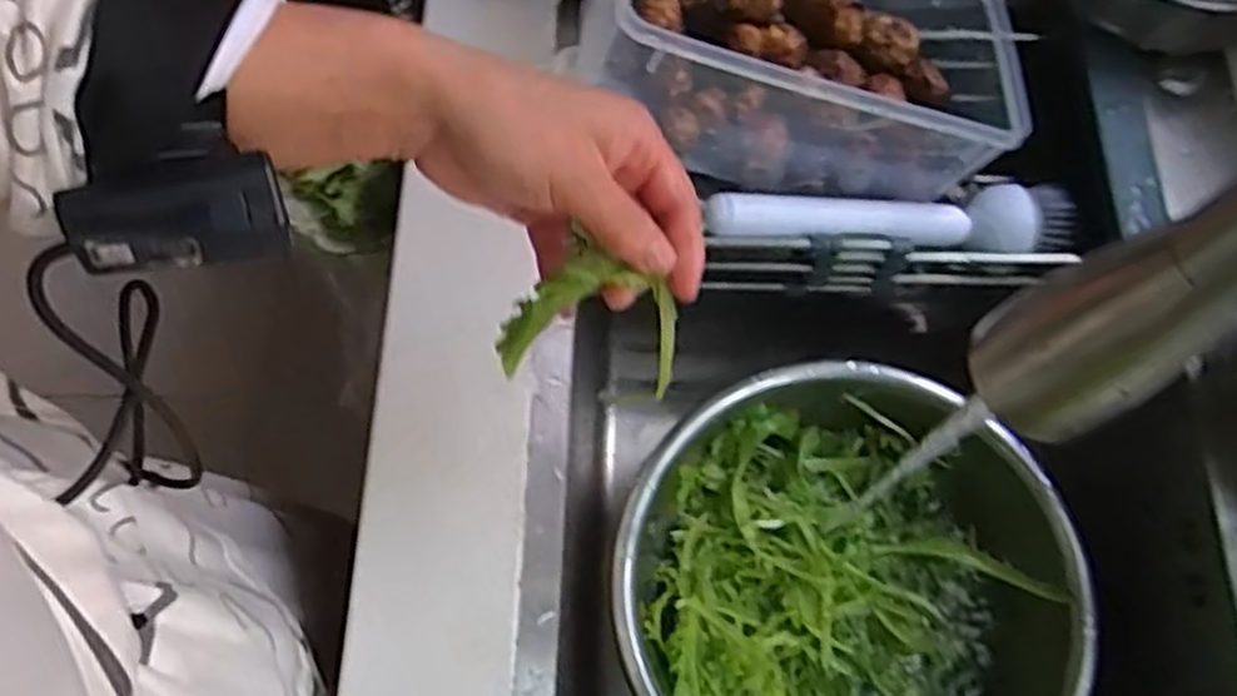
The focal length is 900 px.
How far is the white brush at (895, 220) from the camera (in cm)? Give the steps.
Edge pixels: (703, 216), (1074, 216)
Physical span across the line of sight ≈ 24.0 cm
Apparent span = 1074 - 703 = 371 px
Distance from the camera = focal length · physical span / apparent span = 900 · 24.0 / 371 = 58.2 cm
